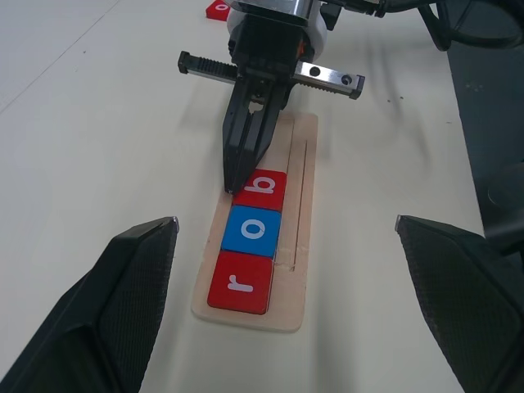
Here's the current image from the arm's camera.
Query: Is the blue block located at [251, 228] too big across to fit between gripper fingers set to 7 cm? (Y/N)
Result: N
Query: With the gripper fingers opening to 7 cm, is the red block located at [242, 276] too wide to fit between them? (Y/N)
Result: N
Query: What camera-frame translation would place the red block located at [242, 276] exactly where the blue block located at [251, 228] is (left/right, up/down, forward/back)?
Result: Right 0.5 cm, up 2.6 cm and forward 1.6 cm
